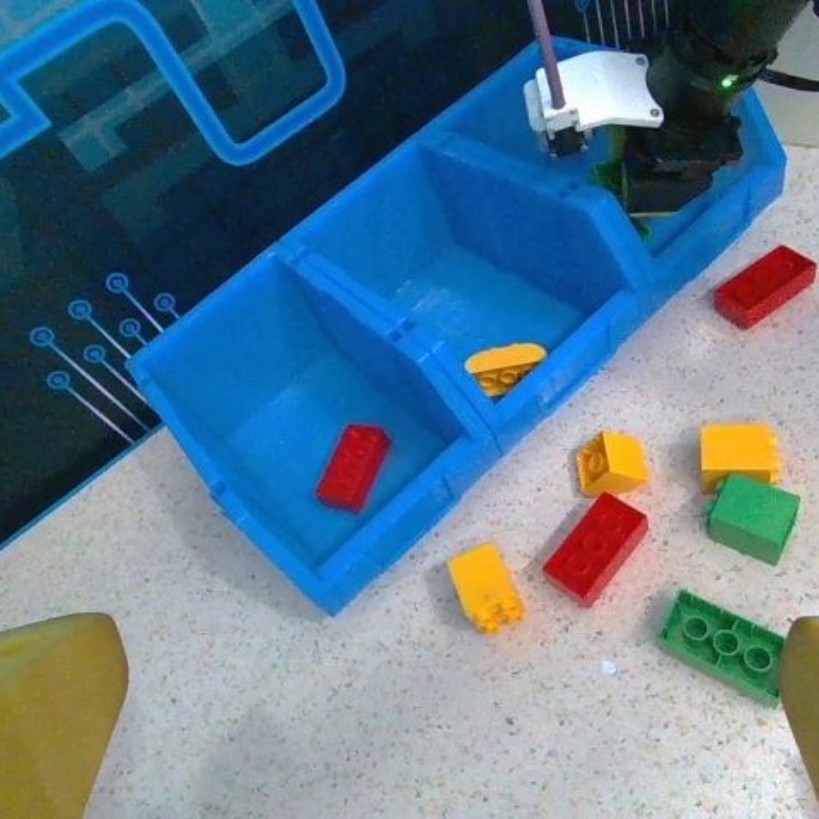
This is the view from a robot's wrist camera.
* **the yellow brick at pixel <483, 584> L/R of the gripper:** Right.
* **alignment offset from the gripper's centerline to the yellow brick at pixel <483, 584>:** Right 2.1 centimeters, down 19.9 centimeters.
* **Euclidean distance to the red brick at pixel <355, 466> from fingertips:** 39.8 centimeters.
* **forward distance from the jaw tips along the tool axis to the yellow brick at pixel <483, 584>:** 23.7 centimeters.
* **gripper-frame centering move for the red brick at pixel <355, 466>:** Left 6.8 centimeters, down 18.6 centimeters.
